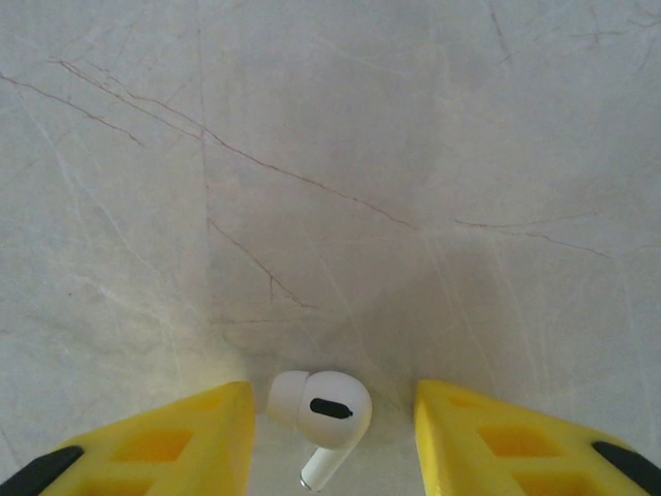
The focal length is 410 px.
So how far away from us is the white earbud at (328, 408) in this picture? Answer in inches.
It's 3.3in away.

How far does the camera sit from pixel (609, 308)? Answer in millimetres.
I'd say 83mm.

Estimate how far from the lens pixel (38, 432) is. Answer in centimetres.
The depth is 10.2cm.

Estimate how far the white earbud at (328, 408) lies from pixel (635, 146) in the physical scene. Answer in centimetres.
Roughly 7.6cm in a straight line.

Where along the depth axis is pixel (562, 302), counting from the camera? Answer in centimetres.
The camera is 8.3cm from pixel (562, 302).

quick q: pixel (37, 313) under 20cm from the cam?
Yes.

